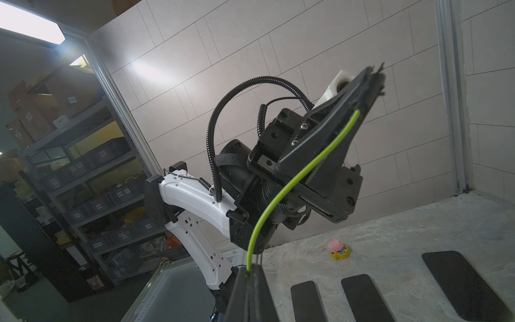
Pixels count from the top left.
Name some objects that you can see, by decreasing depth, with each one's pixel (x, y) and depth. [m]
- pink and yellow toy: [338, 250]; 0.559 m
- black smartphone: [307, 304]; 0.471 m
- black smartphone: [366, 304]; 0.416 m

